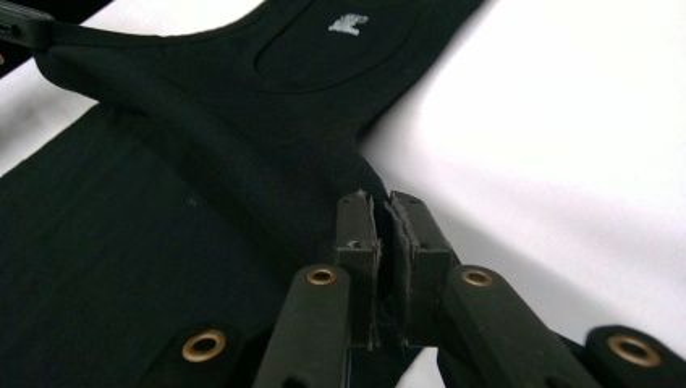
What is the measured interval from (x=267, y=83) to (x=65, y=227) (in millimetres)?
182

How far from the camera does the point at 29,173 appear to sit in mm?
306

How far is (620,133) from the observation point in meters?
0.18

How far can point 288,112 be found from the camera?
23.7 centimetres

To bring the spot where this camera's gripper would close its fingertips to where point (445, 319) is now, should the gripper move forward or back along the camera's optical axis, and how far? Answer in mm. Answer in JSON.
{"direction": "back", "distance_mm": 47}

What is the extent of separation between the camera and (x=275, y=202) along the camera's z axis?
0.625ft

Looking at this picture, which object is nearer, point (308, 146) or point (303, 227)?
point (303, 227)

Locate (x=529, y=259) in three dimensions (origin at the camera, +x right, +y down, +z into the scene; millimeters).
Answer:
(84, 29, 157)

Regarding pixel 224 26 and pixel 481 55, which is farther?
pixel 224 26

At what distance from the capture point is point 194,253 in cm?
20.5

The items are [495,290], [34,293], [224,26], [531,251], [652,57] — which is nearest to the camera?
[495,290]

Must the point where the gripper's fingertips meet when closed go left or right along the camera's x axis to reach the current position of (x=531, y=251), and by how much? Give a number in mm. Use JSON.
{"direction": "right", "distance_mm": 77}

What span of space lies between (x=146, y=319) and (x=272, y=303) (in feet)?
0.26

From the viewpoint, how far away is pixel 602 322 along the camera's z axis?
0.14 m

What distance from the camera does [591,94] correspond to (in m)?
0.19

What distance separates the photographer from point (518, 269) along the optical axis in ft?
0.51

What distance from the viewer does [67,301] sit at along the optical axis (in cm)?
21.8

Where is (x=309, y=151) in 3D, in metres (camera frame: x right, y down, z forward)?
(-0.019, -0.025, 0.208)

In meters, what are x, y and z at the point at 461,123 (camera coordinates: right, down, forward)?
(0.070, -0.041, 0.207)

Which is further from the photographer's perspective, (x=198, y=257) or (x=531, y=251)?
(x=198, y=257)

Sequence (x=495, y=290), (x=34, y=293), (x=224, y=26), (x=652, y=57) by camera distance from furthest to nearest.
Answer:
(x=224, y=26) → (x=34, y=293) → (x=652, y=57) → (x=495, y=290)

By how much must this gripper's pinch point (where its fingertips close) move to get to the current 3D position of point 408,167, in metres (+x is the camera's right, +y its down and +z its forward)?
(0.029, -0.022, 0.089)

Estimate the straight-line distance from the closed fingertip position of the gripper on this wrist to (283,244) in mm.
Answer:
84

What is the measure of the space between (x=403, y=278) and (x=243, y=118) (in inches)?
7.64

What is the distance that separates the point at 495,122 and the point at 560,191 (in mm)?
54

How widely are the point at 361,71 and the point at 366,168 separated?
3.63 inches

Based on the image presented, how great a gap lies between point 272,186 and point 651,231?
178 millimetres
